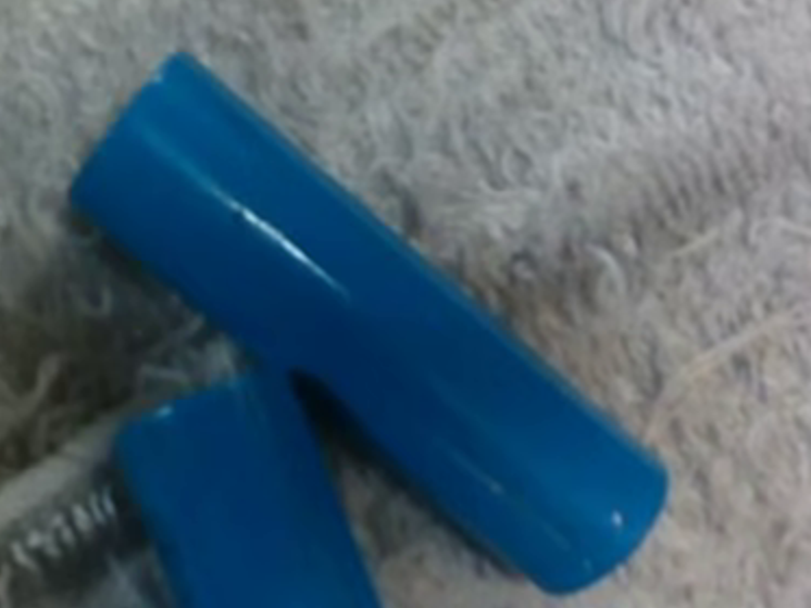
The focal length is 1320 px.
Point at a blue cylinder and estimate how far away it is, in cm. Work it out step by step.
Location: (190, 183)
Edges: (117, 118), (625, 557)
Size in the image = sqrt((625 - 117)^2 + (557 - 118)^2) = 671 px
Actual size: about 6.4 cm
Distance from the camera = focal length * actual size / size in the image = 1320 * 6.4 / 671 = 12.6 cm
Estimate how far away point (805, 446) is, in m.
0.153
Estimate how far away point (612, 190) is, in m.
0.152
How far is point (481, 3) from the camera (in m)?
0.152
